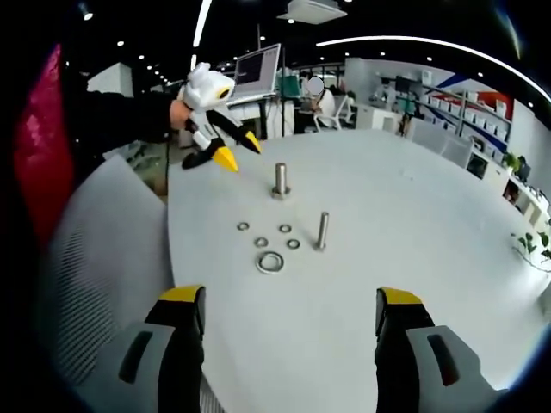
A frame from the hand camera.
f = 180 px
**From where this photo was taken, how far away is point [307, 317]? Round it.**
17cm.

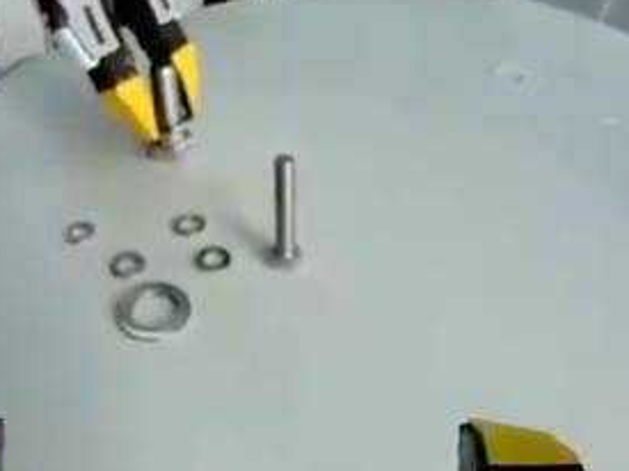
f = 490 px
**From where this photo was taken, how far away is point [495, 284]? Round it.**
24cm.

